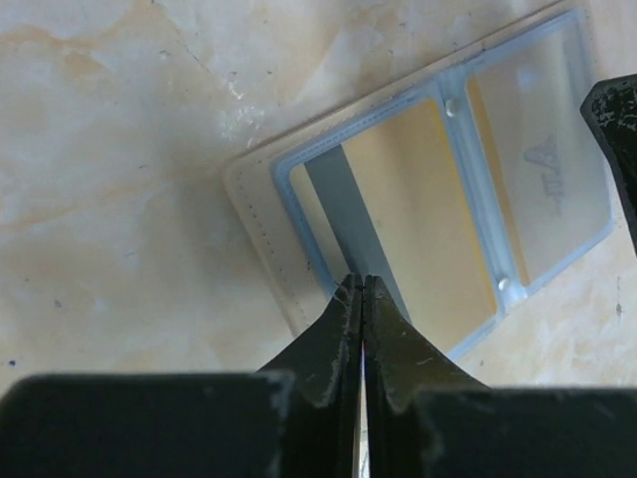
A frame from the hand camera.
The spot at pixel column 615, row 282 appears at a camera distance of 23 cm.
In this image, the depth of the spot at pixel column 116, row 53 is roughly 12 cm.
Relative to the camera, the spot at pixel column 354, row 357 sits at a depth of 9 cm.
Straight-line distance, the spot at pixel column 354, row 357 to the spot at pixel column 615, row 282: 20 cm.
The camera sees the spot at pixel column 321, row 81 at a depth of 15 cm.
The vector from the spot at pixel column 79, row 134 to the spot at pixel column 321, row 81 has a length of 7 cm.
